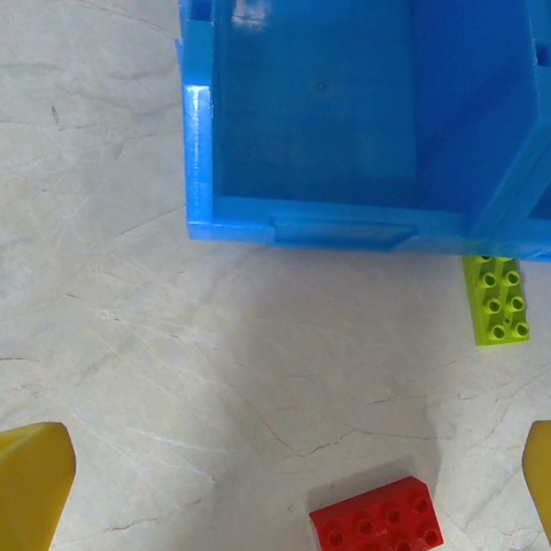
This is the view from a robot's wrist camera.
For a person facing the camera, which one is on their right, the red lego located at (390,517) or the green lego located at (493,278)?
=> the red lego
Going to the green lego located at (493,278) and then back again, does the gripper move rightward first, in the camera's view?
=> yes
